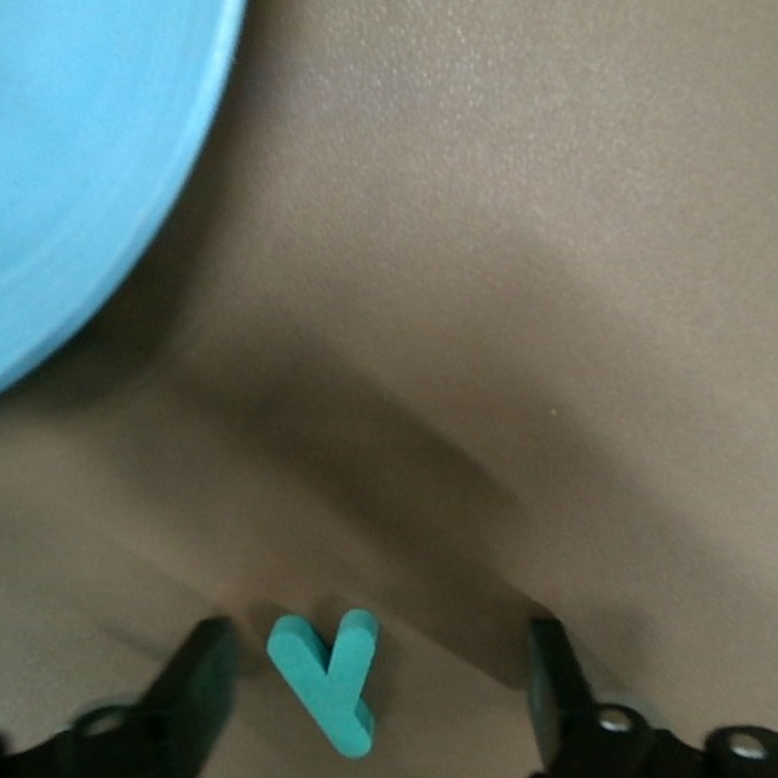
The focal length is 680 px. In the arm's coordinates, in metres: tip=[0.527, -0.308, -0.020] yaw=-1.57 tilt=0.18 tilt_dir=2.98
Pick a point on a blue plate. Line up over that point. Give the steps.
Blue plate: at (35, 124)
Spot straight below the gripper: (378, 647)
Gap right in the image ≈ -0.057 m
Gap up in the image ≈ 0.120 m
Image right, in the arm's axes = (cos(yaw), sin(yaw)) = (cos(-1.57), sin(-1.57)) = (0.001, -1.000)
Image up, in the arm's axes = (-sin(yaw), cos(yaw)) = (1.000, 0.001)
Move = gap right · image right + gap up · image up = -0.057 · (0.001, -1.000) + 0.120 · (1.000, 0.001) = (0.120, 0.057) m
Target = tip + move = (0.527, -0.308) + (0.120, 0.057) = (0.647, -0.251) m
Distance to move = √(0.120² + 0.057²) = 0.133 m
Already lined up (within 0.02 m)? 0.133 ≥ 0.02, so no
